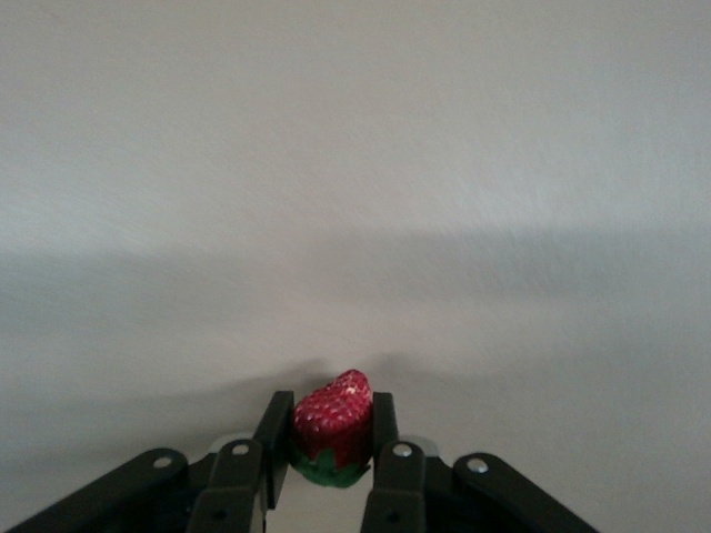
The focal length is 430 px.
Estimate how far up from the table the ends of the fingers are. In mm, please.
16
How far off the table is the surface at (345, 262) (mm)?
0
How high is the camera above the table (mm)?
176
